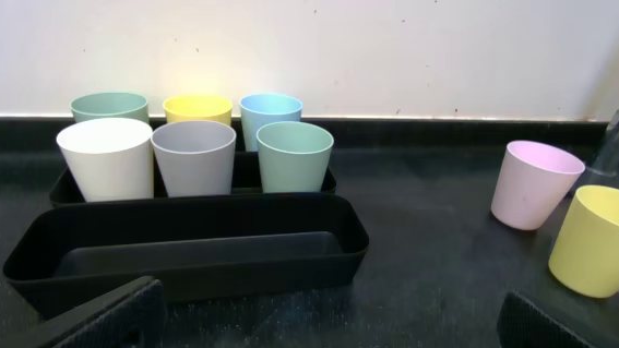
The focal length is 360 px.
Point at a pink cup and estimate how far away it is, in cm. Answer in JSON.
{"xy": [543, 169], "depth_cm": 35.4}
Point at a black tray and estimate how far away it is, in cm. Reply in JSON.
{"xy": [290, 246], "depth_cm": 34.1}
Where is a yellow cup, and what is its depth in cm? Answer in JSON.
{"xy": [612, 240], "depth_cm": 28.4}
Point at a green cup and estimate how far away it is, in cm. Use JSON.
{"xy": [116, 104], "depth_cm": 41.8}
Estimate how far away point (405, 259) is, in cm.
34.2
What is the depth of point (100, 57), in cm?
42.5
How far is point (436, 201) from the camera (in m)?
0.438
